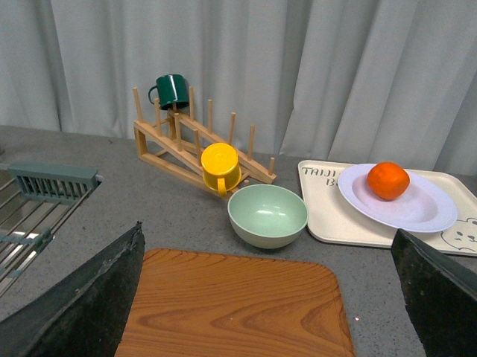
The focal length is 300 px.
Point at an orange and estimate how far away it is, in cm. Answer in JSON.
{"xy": [388, 180], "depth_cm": 59.2}
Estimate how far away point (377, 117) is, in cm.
68.5
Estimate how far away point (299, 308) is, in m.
0.398
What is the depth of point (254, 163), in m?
0.677
